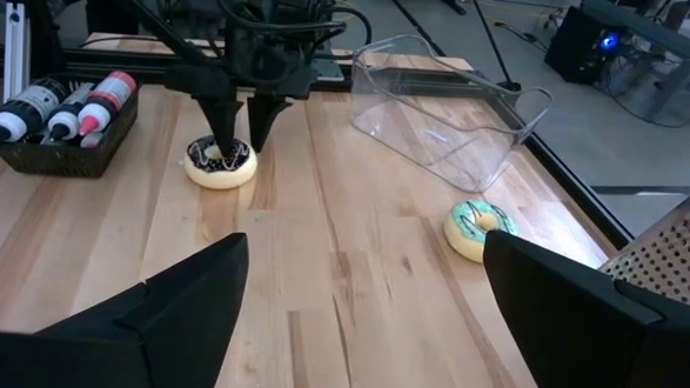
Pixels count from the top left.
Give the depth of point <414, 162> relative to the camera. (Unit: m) approx. 0.541 m
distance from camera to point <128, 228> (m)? approx. 0.383 m
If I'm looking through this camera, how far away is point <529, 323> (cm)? approx. 8.8 cm
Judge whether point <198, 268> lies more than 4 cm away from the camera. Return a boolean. true
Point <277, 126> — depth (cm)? approx. 55.9 cm
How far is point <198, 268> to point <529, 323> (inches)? approx. 3.0 in
